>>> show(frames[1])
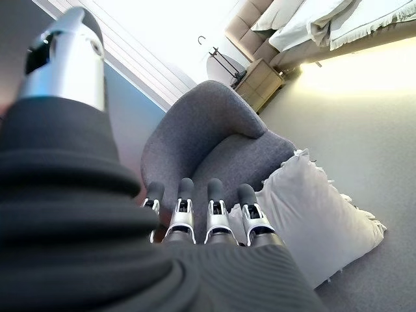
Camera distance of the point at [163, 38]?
6.9 feet.
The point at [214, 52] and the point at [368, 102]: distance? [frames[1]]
5.3 feet.
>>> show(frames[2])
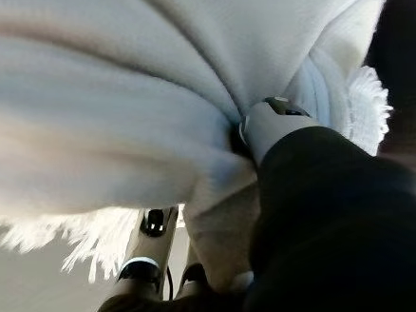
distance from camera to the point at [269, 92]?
0.3 feet.
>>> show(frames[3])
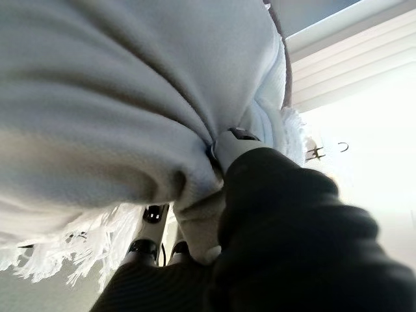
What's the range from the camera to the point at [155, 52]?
0.3 feet.
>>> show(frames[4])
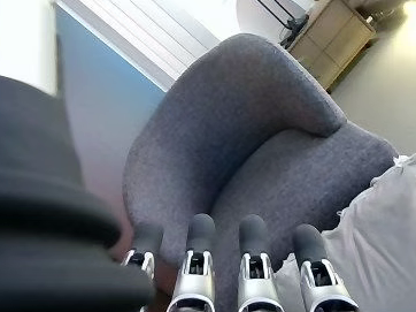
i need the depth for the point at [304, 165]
2.8 feet.
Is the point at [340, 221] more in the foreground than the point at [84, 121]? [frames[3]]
Yes.
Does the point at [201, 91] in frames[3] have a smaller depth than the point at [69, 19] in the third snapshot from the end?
No.
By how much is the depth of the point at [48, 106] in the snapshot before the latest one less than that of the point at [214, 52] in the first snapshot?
6.8 feet.
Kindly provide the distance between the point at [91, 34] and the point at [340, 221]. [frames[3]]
0.3 feet.
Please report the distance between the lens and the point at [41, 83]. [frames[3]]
0.2 feet.
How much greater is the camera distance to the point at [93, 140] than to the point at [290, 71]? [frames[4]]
1.7 feet.
